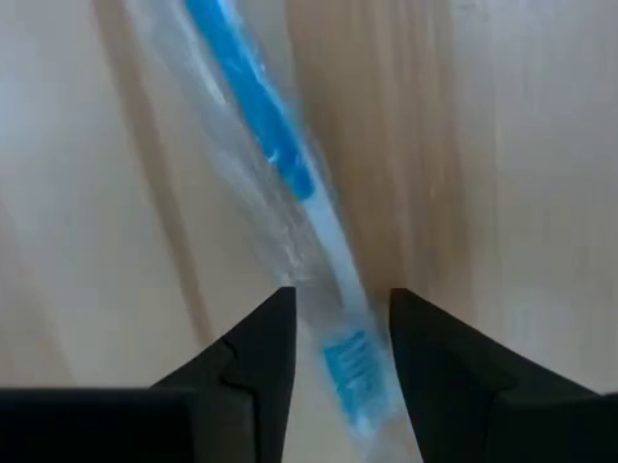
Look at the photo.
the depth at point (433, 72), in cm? 9.3 cm
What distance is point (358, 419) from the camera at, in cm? 11.8 cm
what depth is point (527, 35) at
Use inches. 3.5 in
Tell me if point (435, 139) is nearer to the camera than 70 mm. No
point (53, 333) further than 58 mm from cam Yes
